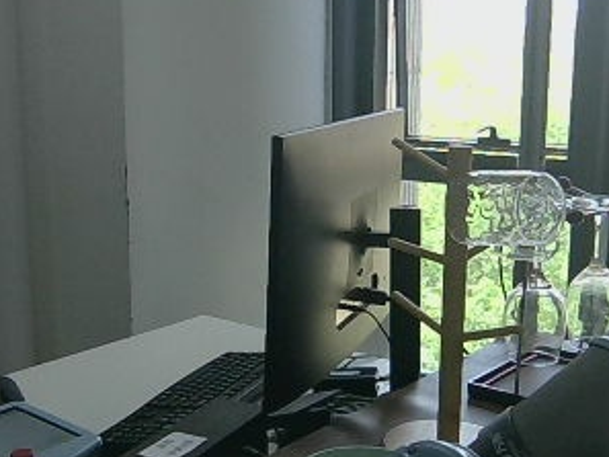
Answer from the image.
Who is nearer to the camera, the surface at (x=345, y=123) or the surface at (x=361, y=3)?
(1) the surface at (x=361, y=3) (2) the surface at (x=345, y=123)
(2) the surface at (x=345, y=123)
Say which is nearer to the lens: the surface at (x=302, y=339) or the surface at (x=9, y=197).
(1) the surface at (x=302, y=339) (2) the surface at (x=9, y=197)
(1) the surface at (x=302, y=339)
So how far away from us is the surface at (x=179, y=359) in this picture?
(1) 0.93 m (2) 0.52 m (3) 2.97 m (4) 1.66 m
(4) 1.66 m
